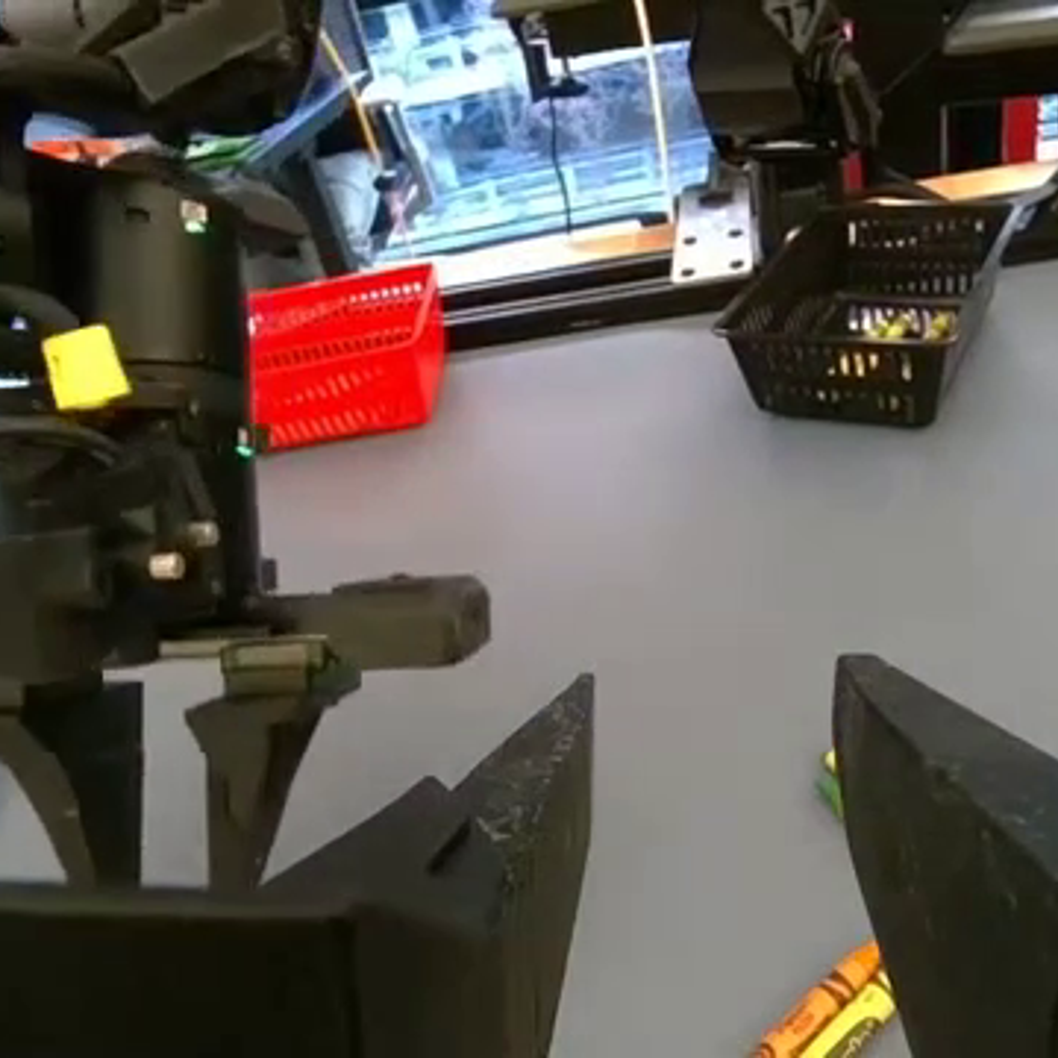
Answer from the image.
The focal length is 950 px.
Using the orange crayon at 809,1015 as the anchor, which vertical direction in the image is the yellow tag at 89,383? Answer up or down. Answer: Up.
In this photo, which way must the yellow tag at 89,383 travel vertically to reach the yellow crayon at 868,1012: up or down? Answer: Down.
In comparison with the yellow tag at 89,383, is the yellow crayon at 868,1012 positioned left or right in the photo? Answer: Right.
